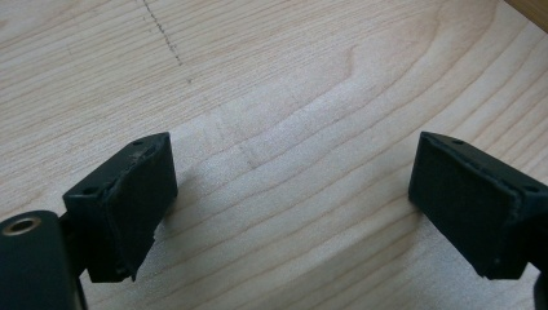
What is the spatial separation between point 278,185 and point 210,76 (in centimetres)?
5.6

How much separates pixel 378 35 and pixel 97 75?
12.6 cm

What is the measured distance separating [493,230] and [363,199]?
42 millimetres

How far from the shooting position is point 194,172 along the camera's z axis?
102 millimetres

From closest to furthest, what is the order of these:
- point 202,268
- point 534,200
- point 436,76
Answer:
point 534,200
point 202,268
point 436,76

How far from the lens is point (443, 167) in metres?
0.074

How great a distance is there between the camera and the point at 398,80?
0.393 feet

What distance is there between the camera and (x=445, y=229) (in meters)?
0.075

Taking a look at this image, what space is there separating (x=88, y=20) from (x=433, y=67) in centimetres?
16.1

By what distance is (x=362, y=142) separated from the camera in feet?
0.354

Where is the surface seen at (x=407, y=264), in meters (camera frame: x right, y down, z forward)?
(0.043, 0.035, 0.090)

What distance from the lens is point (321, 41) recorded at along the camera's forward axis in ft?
0.420

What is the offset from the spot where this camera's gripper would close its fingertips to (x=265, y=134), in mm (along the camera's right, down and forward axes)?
(-13, -10, -3)

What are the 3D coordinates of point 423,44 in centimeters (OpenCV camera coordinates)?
(6.9, -5.1, 12.8)

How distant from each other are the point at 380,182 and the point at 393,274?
31mm

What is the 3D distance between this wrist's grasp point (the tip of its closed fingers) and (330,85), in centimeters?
3.5

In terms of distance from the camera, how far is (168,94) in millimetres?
116

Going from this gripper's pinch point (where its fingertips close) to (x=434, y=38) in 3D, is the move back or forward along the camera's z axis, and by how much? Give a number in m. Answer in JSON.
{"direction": "forward", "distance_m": 0.018}

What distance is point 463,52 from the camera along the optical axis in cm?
12.6

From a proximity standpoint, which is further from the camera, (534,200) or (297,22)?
(297,22)

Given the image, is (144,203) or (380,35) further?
(380,35)

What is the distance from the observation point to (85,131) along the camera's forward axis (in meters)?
0.108

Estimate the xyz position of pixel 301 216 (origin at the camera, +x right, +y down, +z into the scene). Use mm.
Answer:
(9, 21, 96)

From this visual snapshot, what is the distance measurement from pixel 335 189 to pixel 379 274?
3.1 cm

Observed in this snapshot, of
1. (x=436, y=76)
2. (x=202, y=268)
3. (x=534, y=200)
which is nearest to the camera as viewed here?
(x=534, y=200)

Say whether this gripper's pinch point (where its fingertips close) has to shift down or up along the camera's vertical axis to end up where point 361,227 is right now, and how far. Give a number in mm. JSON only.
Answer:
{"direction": "down", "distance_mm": 23}

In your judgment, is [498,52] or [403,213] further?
[498,52]
